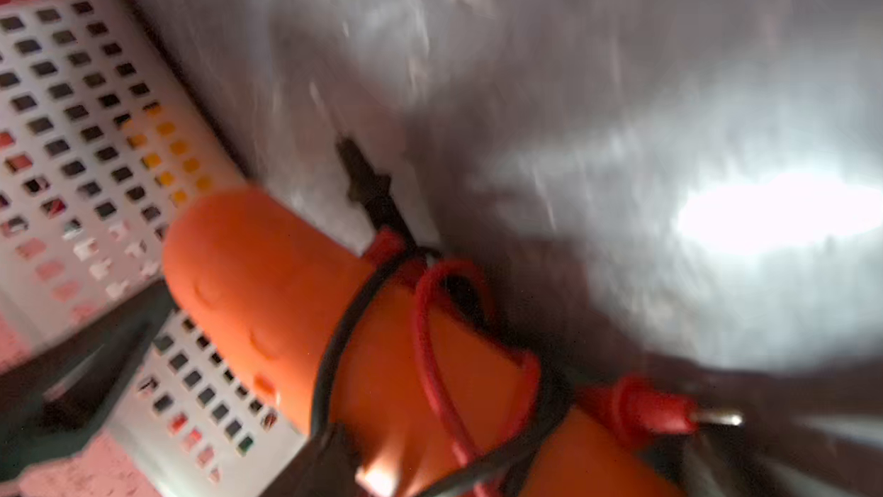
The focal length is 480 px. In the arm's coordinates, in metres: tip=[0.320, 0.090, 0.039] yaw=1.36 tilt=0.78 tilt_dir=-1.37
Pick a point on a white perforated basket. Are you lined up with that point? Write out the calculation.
White perforated basket: at (19, 117)
Spot straight below the gripper: (516, 450)
Offset right in the image ≈ -0.244 m
Offset up in the image ≈ -0.020 m (as if seen from straight overhead; perspective puts the point's pixel above the landing spot)
Image right, in the arm's axes = (cos(yaw), sin(yaw)) = (cos(1.36), sin(1.36)) = (0.209, 0.978)
Image up, in the arm's axes = (-sin(yaw), cos(yaw)) = (-0.978, 0.209)
Move = offset right · image right + offset up · image up = -0.244 · (0.209, 0.978) + (-0.020) · (-0.978, 0.209) = (-0.031, -0.243) m
Goal = tip + move = (0.320, 0.090) + (-0.031, -0.243) = (0.289, -0.153) m
Length of the move = √((-0.031)² + (-0.243)²) = 0.245 m
Lined up (within 0.02 m)? 0.245 ≥ 0.02, so no
